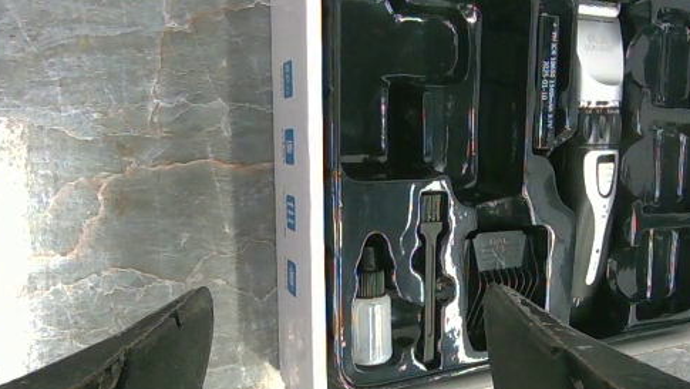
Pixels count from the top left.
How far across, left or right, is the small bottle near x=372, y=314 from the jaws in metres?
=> right by 0.010 m
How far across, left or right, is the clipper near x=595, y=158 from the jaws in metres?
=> right by 0.131 m
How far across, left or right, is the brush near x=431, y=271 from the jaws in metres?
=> right by 0.039 m
